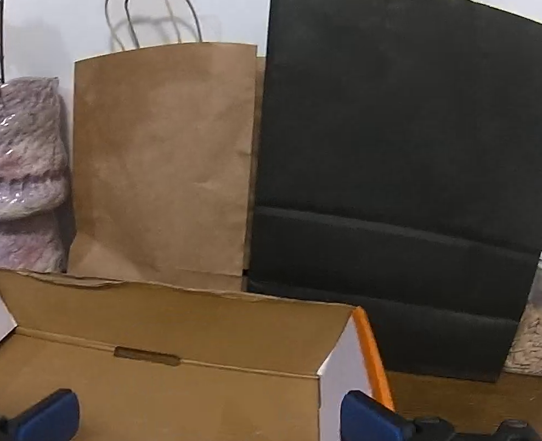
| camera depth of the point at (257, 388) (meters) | 0.29 |
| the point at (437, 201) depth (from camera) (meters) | 0.30 |
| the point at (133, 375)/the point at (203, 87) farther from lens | point at (203, 87) |
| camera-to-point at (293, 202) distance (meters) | 0.32 |
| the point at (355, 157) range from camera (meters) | 0.31 |
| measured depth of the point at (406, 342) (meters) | 0.33 |
